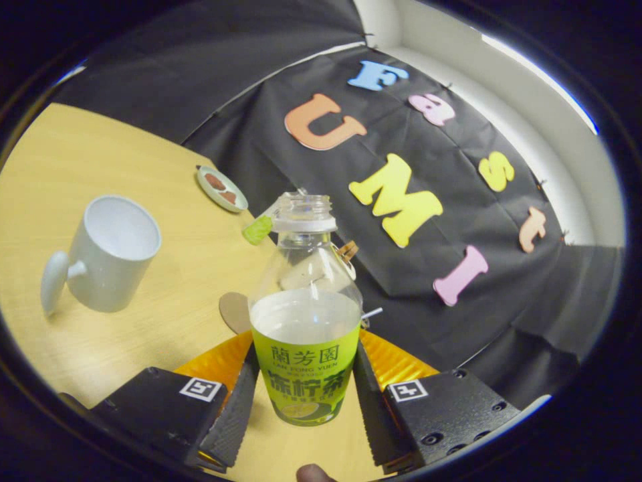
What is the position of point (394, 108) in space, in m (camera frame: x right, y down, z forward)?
(0.353, -0.706, 0.767)

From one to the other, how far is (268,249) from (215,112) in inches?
32.72

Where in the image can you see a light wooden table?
(75, 161)

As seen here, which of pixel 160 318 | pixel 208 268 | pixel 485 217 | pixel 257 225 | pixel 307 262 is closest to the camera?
pixel 307 262

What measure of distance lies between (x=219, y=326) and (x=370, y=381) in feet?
0.827

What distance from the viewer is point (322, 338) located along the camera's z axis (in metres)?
0.089

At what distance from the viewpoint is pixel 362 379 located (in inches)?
3.50

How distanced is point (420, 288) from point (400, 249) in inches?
7.70

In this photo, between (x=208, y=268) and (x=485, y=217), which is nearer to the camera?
(x=208, y=268)

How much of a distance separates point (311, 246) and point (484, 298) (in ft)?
3.371

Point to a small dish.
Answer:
[221,189]

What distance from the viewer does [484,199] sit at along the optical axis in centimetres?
73.7

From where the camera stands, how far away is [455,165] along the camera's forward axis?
2.465 ft

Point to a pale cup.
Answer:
[105,258]

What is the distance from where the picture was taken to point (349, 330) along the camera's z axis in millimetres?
96

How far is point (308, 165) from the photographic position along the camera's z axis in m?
0.787

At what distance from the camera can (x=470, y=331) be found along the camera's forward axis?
0.724 metres

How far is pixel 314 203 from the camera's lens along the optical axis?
104 millimetres

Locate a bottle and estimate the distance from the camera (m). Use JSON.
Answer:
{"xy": [307, 320], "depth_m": 0.091}

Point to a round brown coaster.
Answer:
[234,312]

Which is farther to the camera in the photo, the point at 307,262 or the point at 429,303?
the point at 429,303

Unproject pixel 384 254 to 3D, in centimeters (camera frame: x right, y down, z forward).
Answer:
(23.8, 5.5, 78.7)
